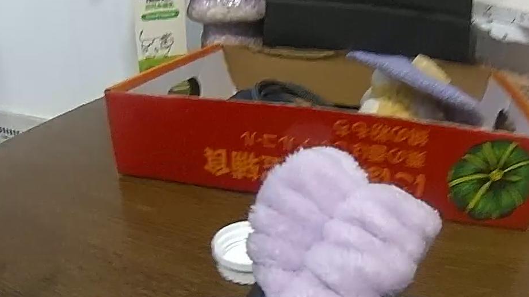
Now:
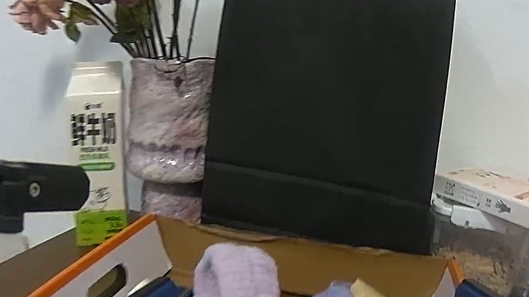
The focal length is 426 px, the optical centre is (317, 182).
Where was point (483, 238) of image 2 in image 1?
[520, 54]
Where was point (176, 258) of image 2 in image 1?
[241, 82]
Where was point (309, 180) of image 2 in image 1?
[363, 5]
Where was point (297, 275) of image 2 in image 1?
[356, 88]
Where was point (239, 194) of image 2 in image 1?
[299, 23]
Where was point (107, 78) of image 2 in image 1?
out of view
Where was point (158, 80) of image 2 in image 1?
out of view
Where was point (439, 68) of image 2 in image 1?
out of view
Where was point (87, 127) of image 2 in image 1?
out of view
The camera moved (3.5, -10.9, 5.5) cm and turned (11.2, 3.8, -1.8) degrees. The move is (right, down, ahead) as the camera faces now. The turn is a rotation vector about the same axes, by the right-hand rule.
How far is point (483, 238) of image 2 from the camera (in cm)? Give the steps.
Same point in image 1: (520, 54)
Lens distortion: too large to triangulate
Depth by eye: about 41.5 cm
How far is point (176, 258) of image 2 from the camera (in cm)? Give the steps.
Same point in image 1: (241, 82)
Lens distortion: too large to triangulate
Depth by eye: about 45.6 cm
